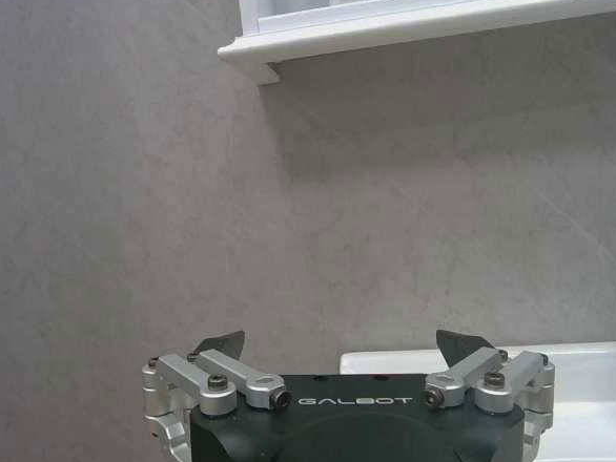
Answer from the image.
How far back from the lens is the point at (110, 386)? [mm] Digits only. 608
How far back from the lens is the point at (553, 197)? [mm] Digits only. 461
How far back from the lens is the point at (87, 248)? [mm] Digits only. 576
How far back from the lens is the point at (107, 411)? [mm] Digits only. 616
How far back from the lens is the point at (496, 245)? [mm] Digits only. 480
